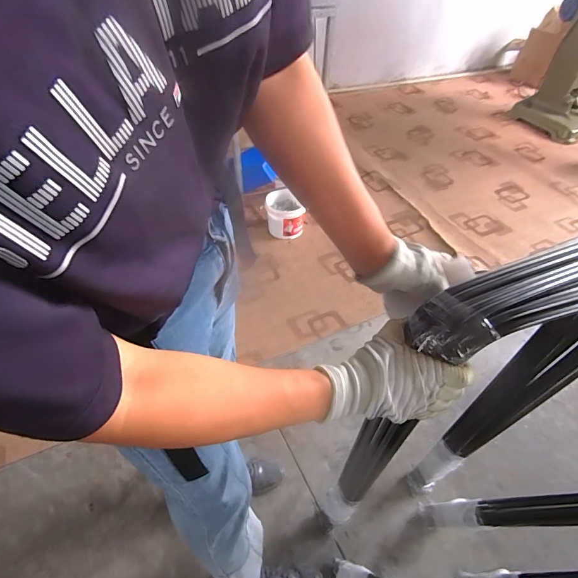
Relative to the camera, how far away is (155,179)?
0.221m

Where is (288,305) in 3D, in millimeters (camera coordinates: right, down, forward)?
(2, 81, 1487)

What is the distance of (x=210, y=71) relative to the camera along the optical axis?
23.9cm

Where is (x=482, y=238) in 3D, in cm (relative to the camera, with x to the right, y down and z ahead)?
(95.9, -23.2, 183.4)

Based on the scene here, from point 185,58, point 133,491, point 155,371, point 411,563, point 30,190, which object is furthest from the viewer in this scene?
point 133,491

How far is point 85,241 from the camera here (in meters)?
0.194

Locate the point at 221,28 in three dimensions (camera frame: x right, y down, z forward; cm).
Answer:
(-3.5, -13.5, 22.0)

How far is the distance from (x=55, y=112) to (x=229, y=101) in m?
0.132

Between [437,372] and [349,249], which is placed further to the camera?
[349,249]

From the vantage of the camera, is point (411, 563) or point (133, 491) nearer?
point (411, 563)

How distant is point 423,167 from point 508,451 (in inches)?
68.09

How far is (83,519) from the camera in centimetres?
94.0

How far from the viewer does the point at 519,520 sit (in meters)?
0.637

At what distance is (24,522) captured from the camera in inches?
36.56

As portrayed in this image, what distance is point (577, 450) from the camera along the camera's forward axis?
42.09 inches

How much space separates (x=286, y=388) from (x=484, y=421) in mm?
623

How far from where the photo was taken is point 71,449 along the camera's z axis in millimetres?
1056

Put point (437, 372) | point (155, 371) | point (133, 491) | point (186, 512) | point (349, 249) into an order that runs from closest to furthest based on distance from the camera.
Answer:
point (155, 371)
point (437, 372)
point (349, 249)
point (186, 512)
point (133, 491)

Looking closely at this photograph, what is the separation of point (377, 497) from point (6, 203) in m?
1.114

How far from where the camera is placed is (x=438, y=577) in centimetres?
82.9

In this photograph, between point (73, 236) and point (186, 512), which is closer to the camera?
point (73, 236)

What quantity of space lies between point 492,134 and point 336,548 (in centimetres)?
257.6

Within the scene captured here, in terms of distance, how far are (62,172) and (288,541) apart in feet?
3.363
